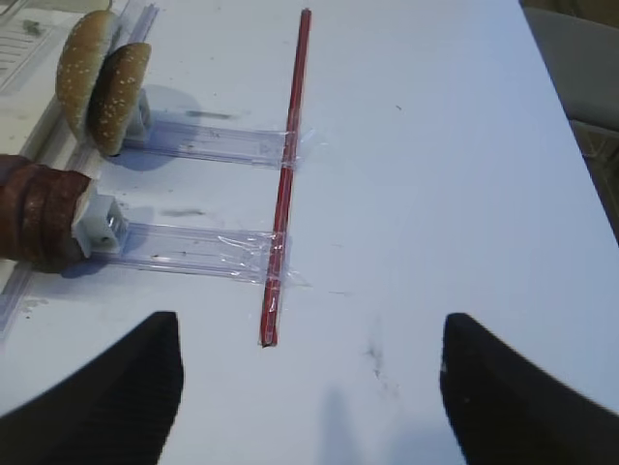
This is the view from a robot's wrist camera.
Query: Distance of the red rod at <288, 173> from the lens? Roughly is fine. Tell me briefly. Write "unknown" for anything that's not in the picture.
Result: Roughly 39 cm.
Query: Not the pixel distance, the real one: how far is the point at <63, 87> from the point at <14, 435>? Roughly is fine. Tell me briefly.
Result: Roughly 30 cm.
